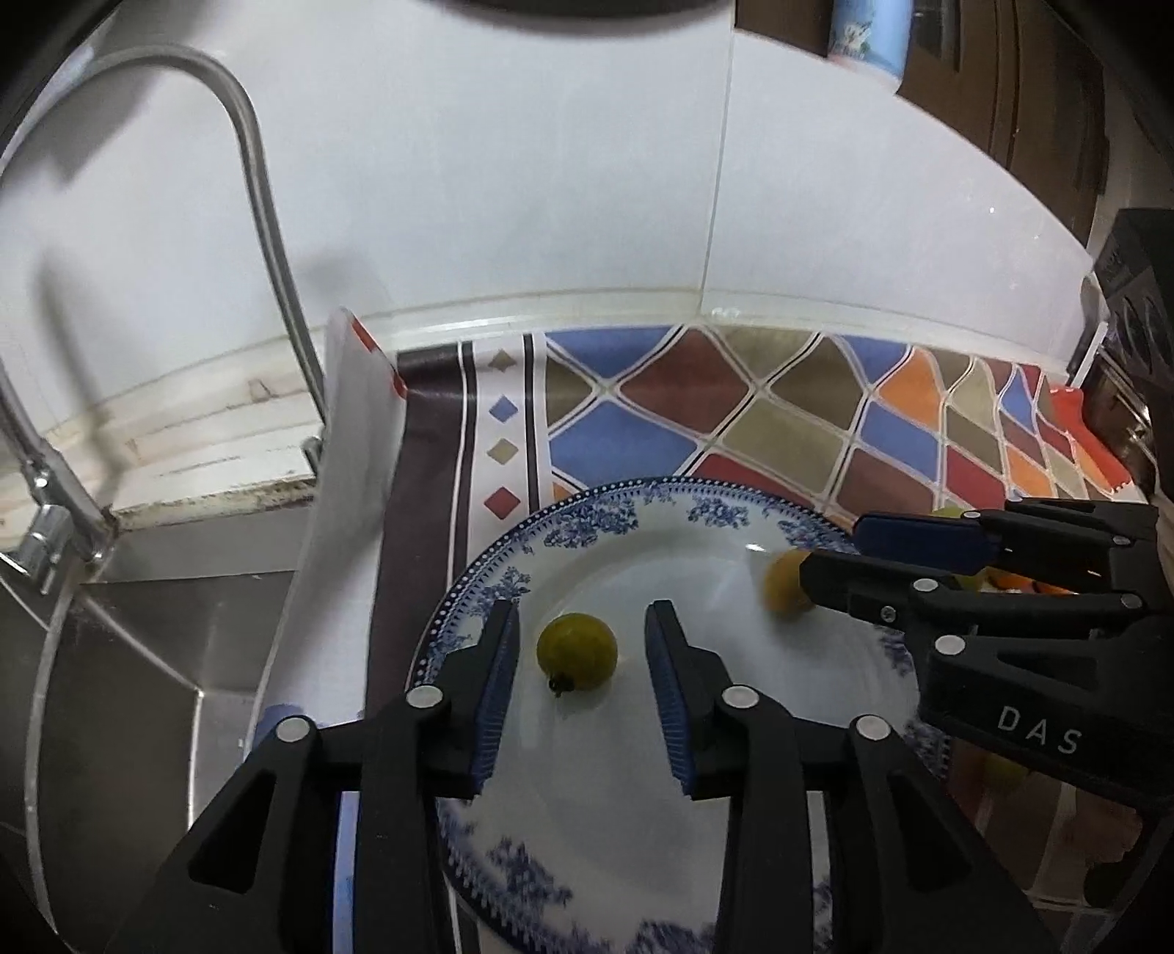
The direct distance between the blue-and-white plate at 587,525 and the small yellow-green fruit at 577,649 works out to 2.6 inches.
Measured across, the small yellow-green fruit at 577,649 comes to 1.1 inches.
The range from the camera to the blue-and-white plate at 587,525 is 7.9 inches.
